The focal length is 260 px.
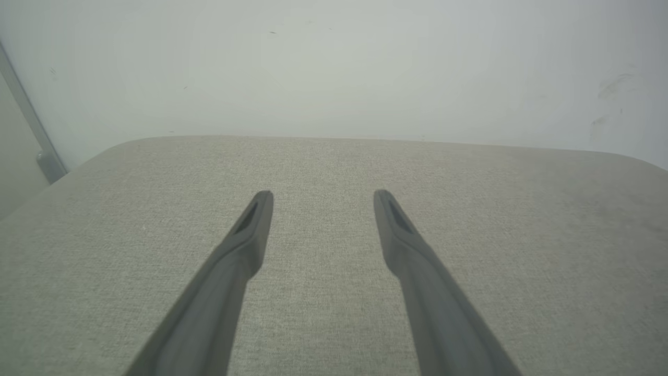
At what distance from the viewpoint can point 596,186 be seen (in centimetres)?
36.3

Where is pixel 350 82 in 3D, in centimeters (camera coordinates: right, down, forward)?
(4.1, -21.9, 58.8)

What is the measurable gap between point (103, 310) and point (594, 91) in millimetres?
996

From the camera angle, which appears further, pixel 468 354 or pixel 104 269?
pixel 104 269

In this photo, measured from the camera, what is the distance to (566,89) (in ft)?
2.007

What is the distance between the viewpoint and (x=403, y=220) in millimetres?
85

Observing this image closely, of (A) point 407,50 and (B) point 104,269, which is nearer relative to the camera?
(B) point 104,269

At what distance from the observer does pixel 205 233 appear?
251 millimetres

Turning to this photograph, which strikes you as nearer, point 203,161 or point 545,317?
point 545,317

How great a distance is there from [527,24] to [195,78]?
0.750m

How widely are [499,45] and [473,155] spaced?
12.65 inches

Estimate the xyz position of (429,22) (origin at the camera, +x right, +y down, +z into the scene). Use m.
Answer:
(0.202, -0.325, 0.530)

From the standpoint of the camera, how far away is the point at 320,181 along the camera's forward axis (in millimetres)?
335

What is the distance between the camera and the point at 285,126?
25.12 inches

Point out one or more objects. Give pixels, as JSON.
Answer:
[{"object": "metal bar", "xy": [35, 126]}]

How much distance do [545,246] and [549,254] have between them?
0.011 meters

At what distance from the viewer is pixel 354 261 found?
0.232 meters

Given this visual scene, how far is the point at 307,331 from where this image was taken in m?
0.183
